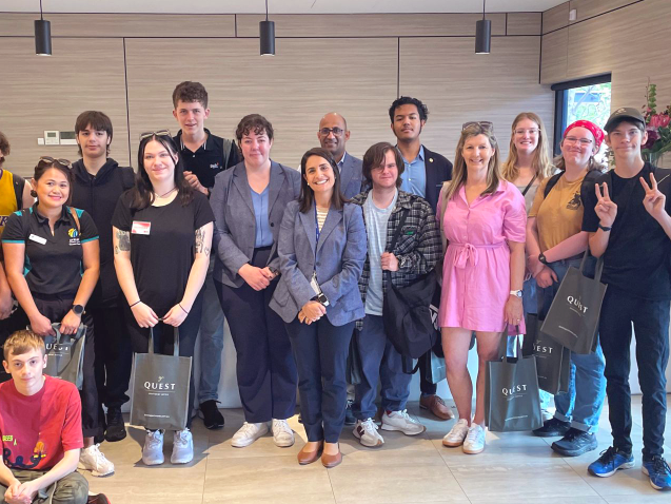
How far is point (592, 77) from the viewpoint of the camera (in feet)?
22.5

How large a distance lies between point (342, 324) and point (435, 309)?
0.54m

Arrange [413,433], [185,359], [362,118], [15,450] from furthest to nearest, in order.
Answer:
[362,118] > [413,433] > [185,359] > [15,450]

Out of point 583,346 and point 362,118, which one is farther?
point 362,118

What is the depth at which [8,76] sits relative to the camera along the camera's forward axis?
712 centimetres

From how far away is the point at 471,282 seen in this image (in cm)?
365

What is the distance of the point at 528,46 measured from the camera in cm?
780

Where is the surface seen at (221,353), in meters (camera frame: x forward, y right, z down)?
(4.30, -0.67, 0.59)

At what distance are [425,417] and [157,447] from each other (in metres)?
1.57

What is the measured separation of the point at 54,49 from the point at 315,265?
4924mm

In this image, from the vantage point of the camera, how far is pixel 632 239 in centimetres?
341

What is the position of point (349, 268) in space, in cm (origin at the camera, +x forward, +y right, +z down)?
(354, 6, 8)

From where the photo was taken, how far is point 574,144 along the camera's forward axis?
3633 mm

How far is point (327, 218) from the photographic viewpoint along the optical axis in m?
3.54

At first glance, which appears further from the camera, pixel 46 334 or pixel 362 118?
pixel 362 118

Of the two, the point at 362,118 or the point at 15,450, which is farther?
the point at 362,118

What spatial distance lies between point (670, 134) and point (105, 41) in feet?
16.9

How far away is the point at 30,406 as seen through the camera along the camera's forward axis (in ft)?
9.49

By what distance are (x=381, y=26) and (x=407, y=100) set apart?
3.88 meters

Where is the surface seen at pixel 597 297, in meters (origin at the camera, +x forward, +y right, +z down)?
(3.48, 1.21, 0.21)

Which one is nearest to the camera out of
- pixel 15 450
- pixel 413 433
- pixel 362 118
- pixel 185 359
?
pixel 15 450

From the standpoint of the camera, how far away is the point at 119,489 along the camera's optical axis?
11.1 feet

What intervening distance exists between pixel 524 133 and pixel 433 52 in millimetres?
3922
